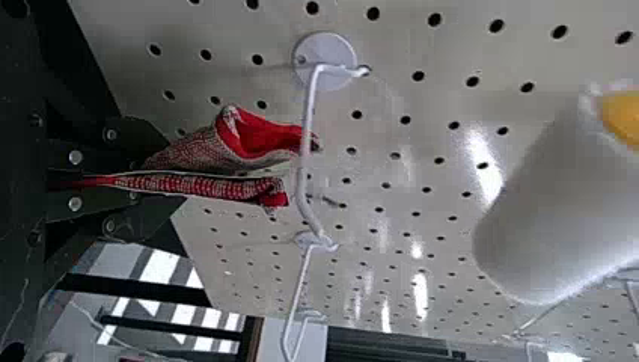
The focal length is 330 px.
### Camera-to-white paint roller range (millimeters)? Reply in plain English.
I'd estimate 94 mm.

